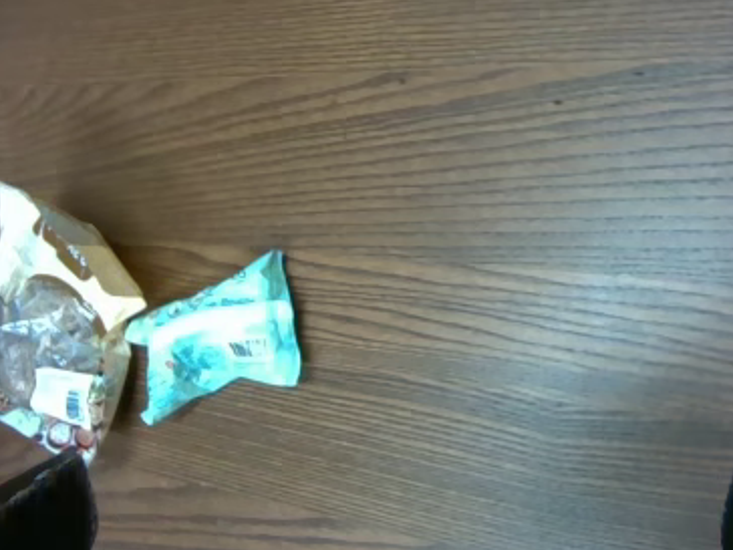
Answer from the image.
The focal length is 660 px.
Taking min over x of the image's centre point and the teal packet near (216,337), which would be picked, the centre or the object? the object
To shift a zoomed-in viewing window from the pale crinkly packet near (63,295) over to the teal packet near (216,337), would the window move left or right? right
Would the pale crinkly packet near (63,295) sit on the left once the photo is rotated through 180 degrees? no
